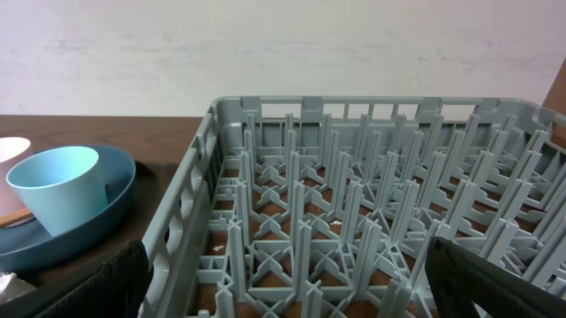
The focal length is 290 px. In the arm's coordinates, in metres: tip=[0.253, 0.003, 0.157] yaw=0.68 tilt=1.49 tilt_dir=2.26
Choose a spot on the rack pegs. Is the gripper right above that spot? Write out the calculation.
Rack pegs: pixel (355, 212)
Spot straight below the gripper: below the picture
Gap right in the picture ≈ 0.070 m
Gap up in the picture ≈ 0.153 m
Picture right, in the arm's axes = (cos(yaw), sin(yaw)) = (cos(0.68), sin(0.68)) = (0.778, 0.629)
Picture up, in the arm's axes = (-sin(yaw), cos(yaw)) = (-0.629, 0.778)
Move = gap right · picture right + gap up · picture up = 0.070 · (0.778, 0.629) + 0.153 · (-0.629, 0.778) = (-0.042, 0.163) m
Goal = tip + move = (0.253, 0.003) + (-0.042, 0.163) = (0.211, 0.166) m
Length of the move = √((-0.042)² + 0.163²) = 0.168 m
Lined up (within 0.02 m)? 0.168 ≥ 0.02, so no
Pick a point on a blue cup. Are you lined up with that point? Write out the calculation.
Blue cup: pixel (61, 187)
Spot straight below the gripper: below the picture
Gap right in the picture ≈ -0.205 m
Gap up in the picture ≈ 0.148 m
Picture right, in the arm's axes = (cos(yaw), sin(yaw)) = (cos(0.68), sin(0.68)) = (0.778, 0.629)
Picture up, in the arm's axes = (-sin(yaw), cos(yaw)) = (-0.629, 0.778)
Move = gap right · picture right + gap up · picture up = -0.205 · (0.778, 0.629) + 0.148 · (-0.629, 0.778) = (-0.253, -0.014) m
Goal = tip + move = (0.253, 0.003) + (-0.253, -0.014) = (0.000, -0.011) m
Length of the move = √((-0.253)² + (-0.014)²) = 0.253 m
Lined up (within 0.02 m)? 0.253 ≥ 0.02, so no
